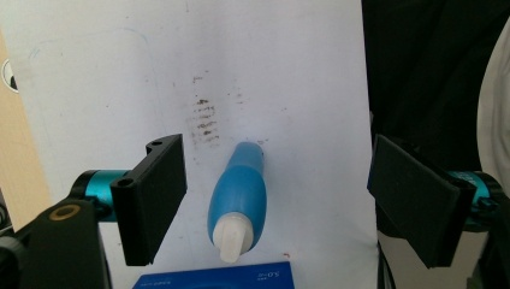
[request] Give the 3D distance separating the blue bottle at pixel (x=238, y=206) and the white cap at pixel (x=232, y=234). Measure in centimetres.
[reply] 2.6 centimetres
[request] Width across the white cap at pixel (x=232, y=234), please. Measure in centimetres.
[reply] 3.2 centimetres
